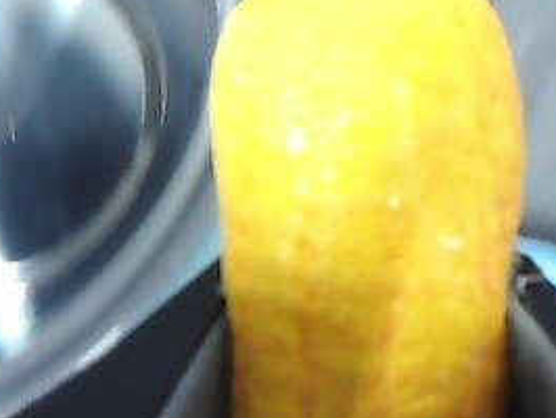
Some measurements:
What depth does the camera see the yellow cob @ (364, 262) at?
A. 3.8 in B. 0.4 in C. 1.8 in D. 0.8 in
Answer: A.
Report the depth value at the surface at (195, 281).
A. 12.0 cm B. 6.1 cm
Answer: A.
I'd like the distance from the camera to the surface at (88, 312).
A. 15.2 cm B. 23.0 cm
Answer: B.
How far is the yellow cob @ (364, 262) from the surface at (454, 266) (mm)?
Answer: 10 mm
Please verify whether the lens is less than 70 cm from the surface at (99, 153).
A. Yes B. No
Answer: A.
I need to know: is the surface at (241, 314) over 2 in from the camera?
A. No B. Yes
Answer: B.
